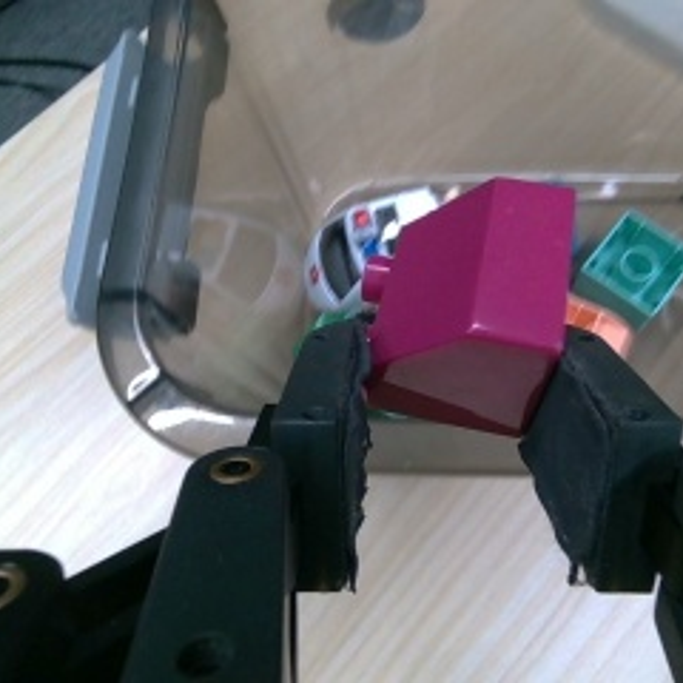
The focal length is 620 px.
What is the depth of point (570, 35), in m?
0.307
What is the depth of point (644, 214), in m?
0.270
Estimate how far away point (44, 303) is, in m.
0.276
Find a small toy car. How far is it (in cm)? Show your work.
Position in the image: (359, 234)
Opposite edges: (314, 303), (397, 194)
Apparent size = √((397 − 314)² + (303 − 194)²) = 137 px
Real size ≈ 5.4 cm
Depth = focal length × real size / apparent size = 620 × 5.4 / 137 = 24.4 cm
